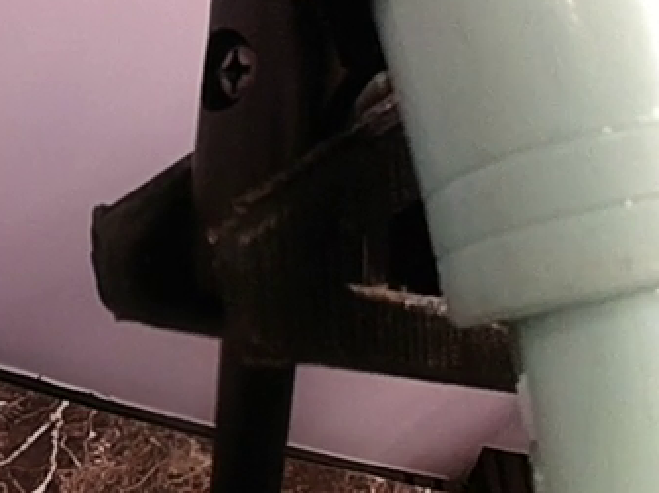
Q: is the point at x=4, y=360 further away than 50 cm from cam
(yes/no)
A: yes
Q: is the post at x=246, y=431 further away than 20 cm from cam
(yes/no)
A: no
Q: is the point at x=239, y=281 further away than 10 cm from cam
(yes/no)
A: no
